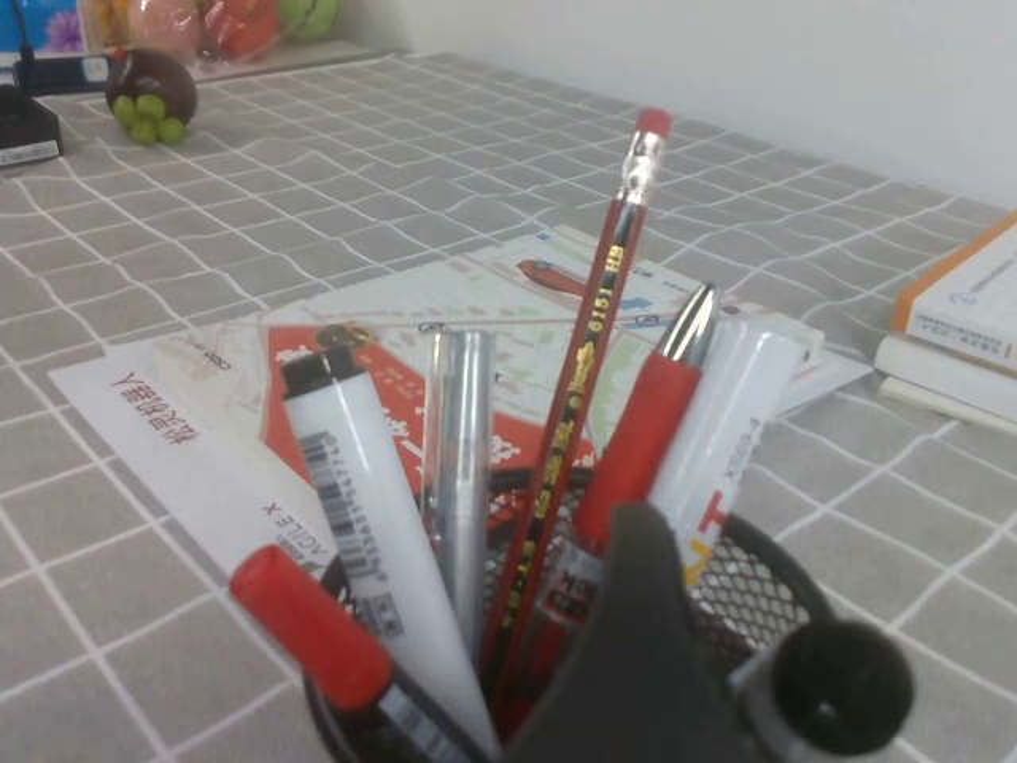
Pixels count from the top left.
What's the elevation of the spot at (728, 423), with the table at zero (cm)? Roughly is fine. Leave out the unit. 12
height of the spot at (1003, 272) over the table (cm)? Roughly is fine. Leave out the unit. 4
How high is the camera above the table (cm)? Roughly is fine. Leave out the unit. 21
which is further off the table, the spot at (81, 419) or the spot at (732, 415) spot at (732, 415)
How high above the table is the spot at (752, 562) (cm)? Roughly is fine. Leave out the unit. 9
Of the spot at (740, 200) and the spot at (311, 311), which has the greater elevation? spot at (311, 311)
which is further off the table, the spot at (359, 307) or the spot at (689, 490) spot at (689, 490)
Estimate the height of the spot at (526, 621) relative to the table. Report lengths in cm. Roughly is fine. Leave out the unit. 7
